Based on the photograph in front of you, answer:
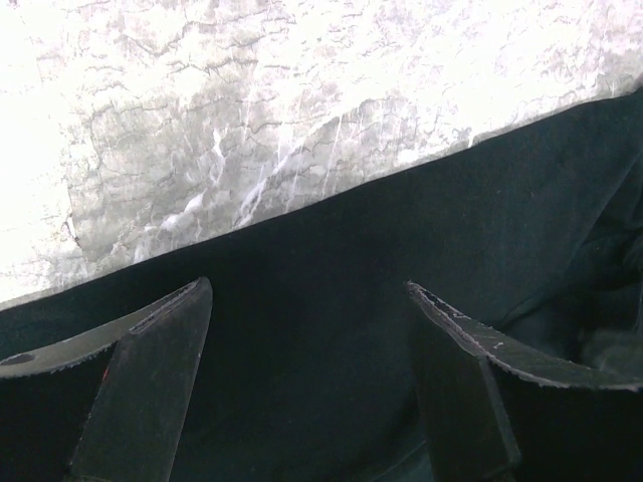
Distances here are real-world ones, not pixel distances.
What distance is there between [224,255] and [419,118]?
0.11 metres

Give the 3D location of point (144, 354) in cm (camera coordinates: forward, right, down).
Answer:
(9.6, -4.3, 2.7)

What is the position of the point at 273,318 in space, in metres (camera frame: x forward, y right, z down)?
(0.166, -0.020, 0.032)

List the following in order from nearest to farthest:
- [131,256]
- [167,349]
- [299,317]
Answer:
[167,349] → [131,256] → [299,317]

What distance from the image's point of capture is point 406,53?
18.2 centimetres

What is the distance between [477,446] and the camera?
78mm

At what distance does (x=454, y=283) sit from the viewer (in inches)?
8.34

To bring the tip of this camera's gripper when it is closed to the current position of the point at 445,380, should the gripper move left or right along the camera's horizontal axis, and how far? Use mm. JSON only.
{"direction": "right", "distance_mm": 37}

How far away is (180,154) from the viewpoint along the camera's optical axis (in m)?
0.14

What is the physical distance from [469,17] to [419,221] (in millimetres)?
106

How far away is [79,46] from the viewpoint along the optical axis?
0.12 meters

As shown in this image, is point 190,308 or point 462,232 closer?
point 190,308

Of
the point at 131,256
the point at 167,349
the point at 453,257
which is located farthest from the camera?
the point at 453,257

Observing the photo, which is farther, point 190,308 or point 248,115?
point 248,115

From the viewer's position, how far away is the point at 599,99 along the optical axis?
0.834ft

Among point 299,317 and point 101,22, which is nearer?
point 101,22

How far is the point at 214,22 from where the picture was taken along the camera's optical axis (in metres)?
0.14

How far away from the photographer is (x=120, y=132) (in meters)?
0.13

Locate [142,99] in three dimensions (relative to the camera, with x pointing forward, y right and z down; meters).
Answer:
(0.135, -0.061, -0.050)

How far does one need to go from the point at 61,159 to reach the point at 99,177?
0.47 inches

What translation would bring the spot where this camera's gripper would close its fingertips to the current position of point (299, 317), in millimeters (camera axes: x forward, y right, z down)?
(22, -3, 15)

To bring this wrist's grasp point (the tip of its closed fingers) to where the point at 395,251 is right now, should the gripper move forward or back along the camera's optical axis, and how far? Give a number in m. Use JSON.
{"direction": "forward", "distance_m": 0.042}

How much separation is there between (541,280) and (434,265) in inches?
3.52

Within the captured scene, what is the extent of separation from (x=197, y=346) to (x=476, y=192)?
16.1cm

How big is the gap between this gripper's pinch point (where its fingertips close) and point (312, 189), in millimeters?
46

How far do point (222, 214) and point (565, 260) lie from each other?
0.22 meters

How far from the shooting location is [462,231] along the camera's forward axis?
0.21m
